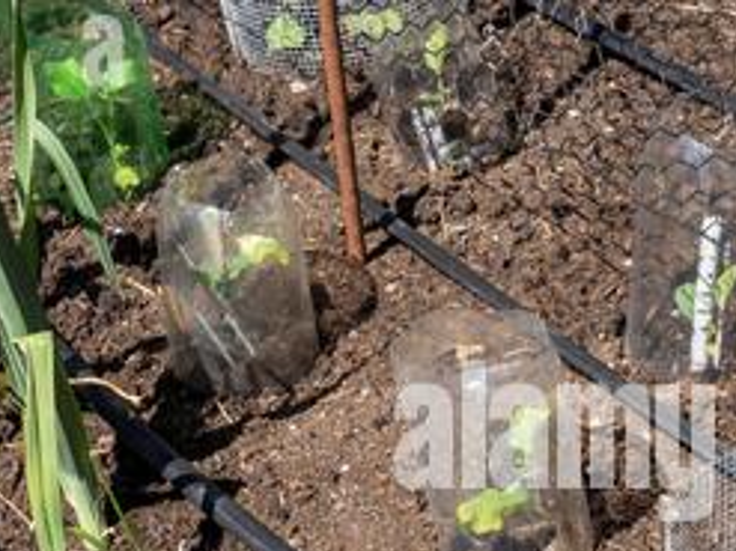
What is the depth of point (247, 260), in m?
3.314
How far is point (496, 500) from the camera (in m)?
2.902
